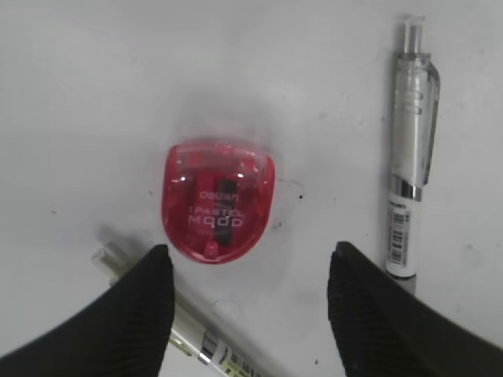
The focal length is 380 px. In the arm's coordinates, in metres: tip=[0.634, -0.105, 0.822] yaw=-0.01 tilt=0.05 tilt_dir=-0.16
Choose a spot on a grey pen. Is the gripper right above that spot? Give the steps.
Grey pen: pixel (416, 76)
Spot straight below the gripper: (247, 236)
Error right in the picture ≈ 0.056 m
Error up in the picture ≈ 0.051 m
Picture right, in the arm's axes = (cos(yaw), sin(yaw)) = (cos(-0.01), sin(-0.01)) = (1.000, -0.010)
Picture up, in the arm's axes = (-sin(yaw), cos(yaw)) = (0.010, 1.000)
Move = error right * picture right + error up * picture up = 0.056 * (1.000, -0.010) + 0.051 * (0.010, 1.000) = (0.057, 0.050) m
New position = tip + move = (0.634, -0.105) + (0.057, 0.050) = (0.691, -0.055) m
Distance to move = sqrt(0.057^2 + 0.050^2) = 0.076 m
Lined up (within 0.02 m)? 0.076 >= 0.02, so no
